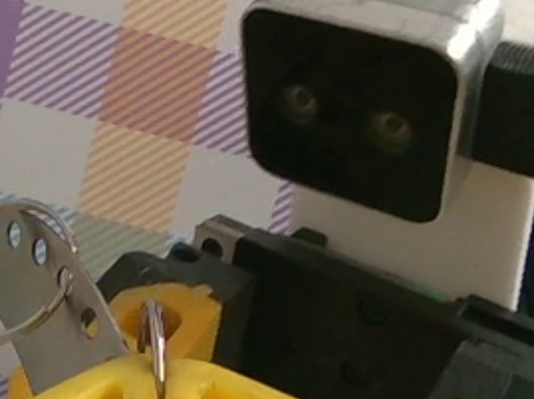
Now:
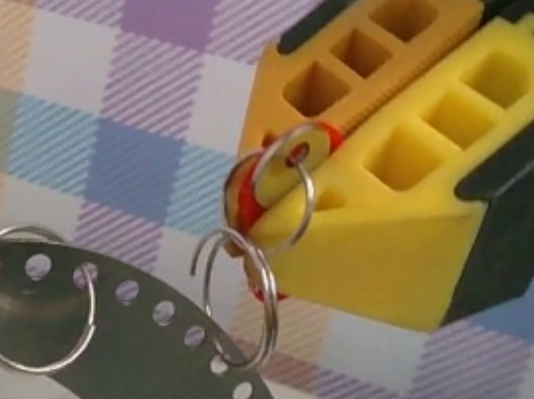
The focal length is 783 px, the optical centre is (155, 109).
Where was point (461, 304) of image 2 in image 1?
moved
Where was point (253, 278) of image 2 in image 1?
moved
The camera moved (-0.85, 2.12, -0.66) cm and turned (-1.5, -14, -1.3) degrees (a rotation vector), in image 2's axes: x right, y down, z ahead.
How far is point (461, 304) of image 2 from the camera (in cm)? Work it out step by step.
Match in image 1: it moved, so can't triangulate
Depth by eye ≈ 14.5 cm
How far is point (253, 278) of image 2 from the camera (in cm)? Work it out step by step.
Match in image 1: it moved, so can't triangulate
Depth by eye ≈ 13.7 cm
